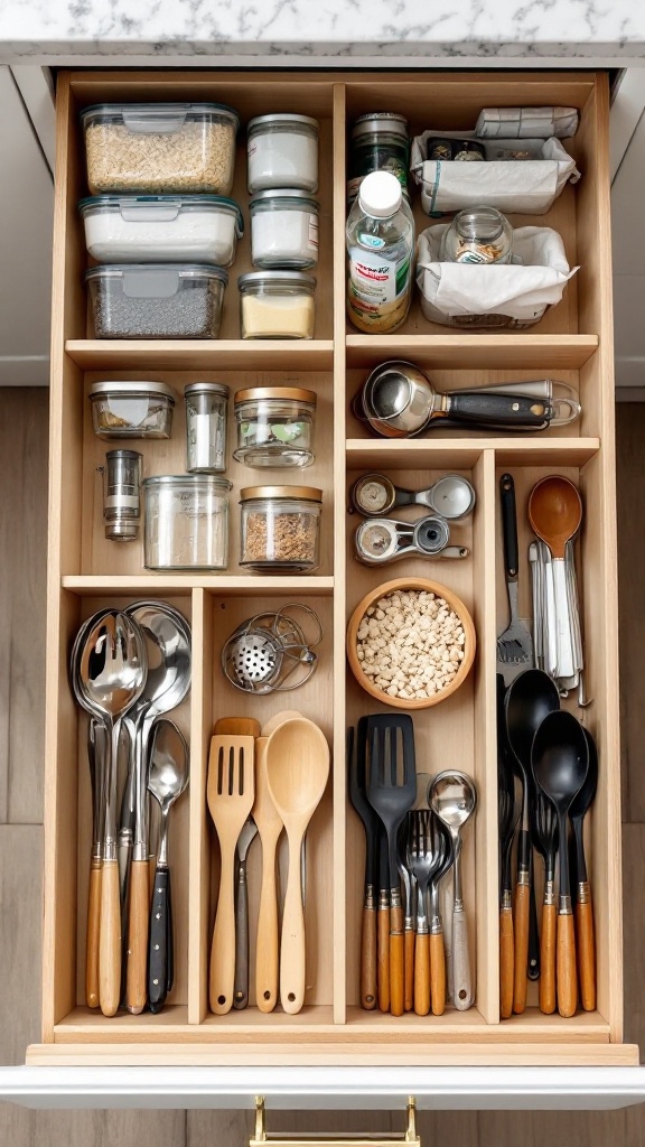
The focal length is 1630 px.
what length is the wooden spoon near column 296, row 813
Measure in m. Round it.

0.3 metres

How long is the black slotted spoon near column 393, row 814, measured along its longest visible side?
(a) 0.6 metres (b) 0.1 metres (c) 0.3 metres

(c)

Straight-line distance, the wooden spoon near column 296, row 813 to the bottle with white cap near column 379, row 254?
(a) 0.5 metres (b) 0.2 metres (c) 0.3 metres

(a)

